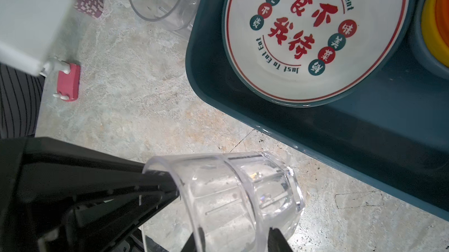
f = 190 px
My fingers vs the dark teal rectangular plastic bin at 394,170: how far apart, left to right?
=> Right by 19.2 centimeters.
